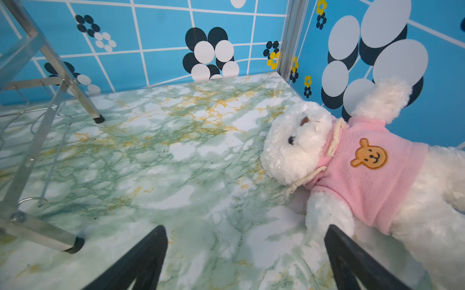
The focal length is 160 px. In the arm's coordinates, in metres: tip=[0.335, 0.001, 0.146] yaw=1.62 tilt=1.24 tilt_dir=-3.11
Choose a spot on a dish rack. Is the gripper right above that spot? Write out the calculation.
Dish rack: pixel (49, 237)
Where the gripper would land: (235, 272)
Error right in the picture ≈ -0.193 m
Error up in the picture ≈ 0.019 m
Picture right, in the arm's axes = (cos(yaw), sin(yaw)) = (cos(1.62), sin(1.62)) = (-0.049, 0.999)
Picture up, in the arm's axes = (-sin(yaw), cos(yaw)) = (-0.999, -0.049)
Move = error right × picture right + error up × picture up = -0.193 × (-0.049, 0.999) + 0.019 × (-0.999, -0.049) = (-0.010, -0.194) m
Goal = tip + move = (0.335, 0.001) + (-0.010, -0.194) = (0.325, -0.193) m
Length of the move = √((-0.010)² + (-0.194)²) = 0.194 m
Lined up (within 0.02 m)? 0.194 ≥ 0.02, so no
